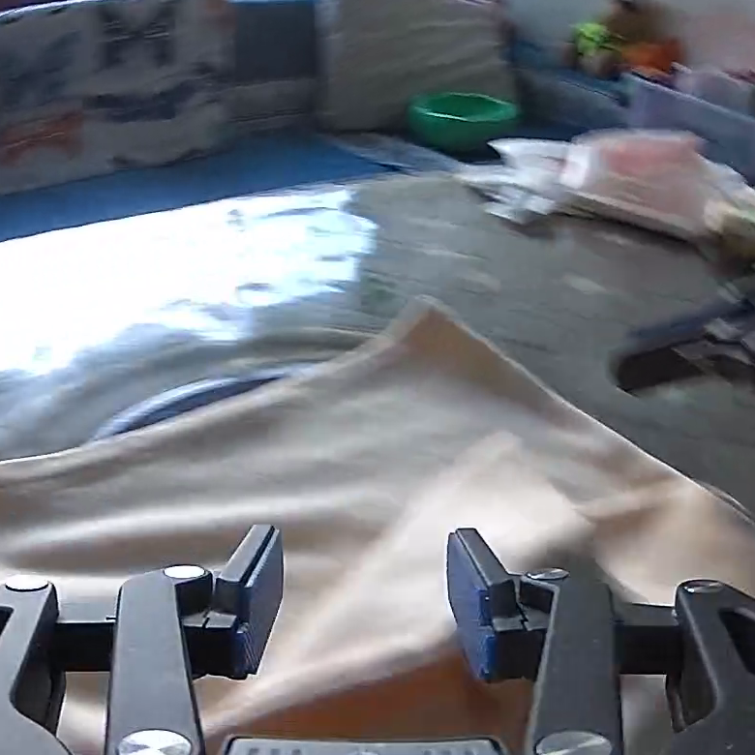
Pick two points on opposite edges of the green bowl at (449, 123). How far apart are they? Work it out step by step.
Actual size ~ 26.4 cm
Edge pixels: (408, 122), (515, 122)
Apparent size = 515 - 408 = 107 px
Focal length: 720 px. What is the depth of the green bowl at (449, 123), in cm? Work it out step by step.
Distance = focal length * actual size / apparent size = 720 * 26.4 / 107 = 177.6 cm
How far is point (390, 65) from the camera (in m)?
1.838
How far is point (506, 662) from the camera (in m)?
0.097
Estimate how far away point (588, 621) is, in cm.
8.8
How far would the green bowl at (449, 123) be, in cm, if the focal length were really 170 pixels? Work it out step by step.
Distance = focal length * actual size / apparent size = 170 * 26.4 / 107 = 41.9 cm
